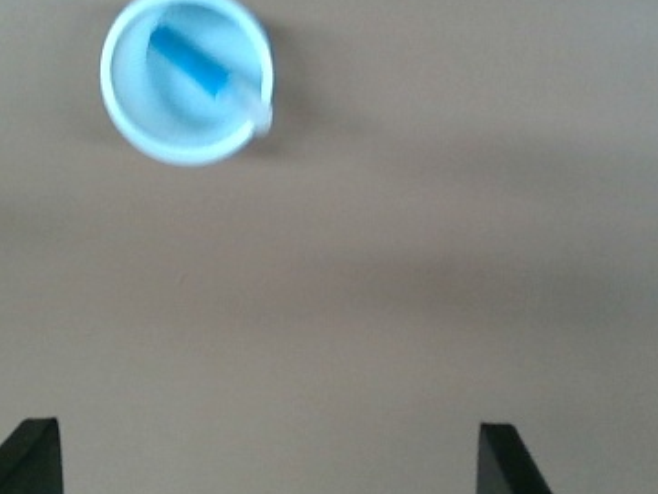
Operator: Report the distance the blue marker located at (201, 77) lies ahead of the fingertips along the gripper's heading. Give it in millimetres. Roughly is fine.
Robot: 275 mm
Operator: How far should you strafe to line up with the blue marker located at (201, 77) (millimetres)? Roughly is fine.
Robot: 60 mm to the left
Operator: The blue marker located at (201, 77) relative to the end effector axis, up/down, as seen from the wrist camera (millimetres)? Roughly is fine.
Robot: 92 mm up
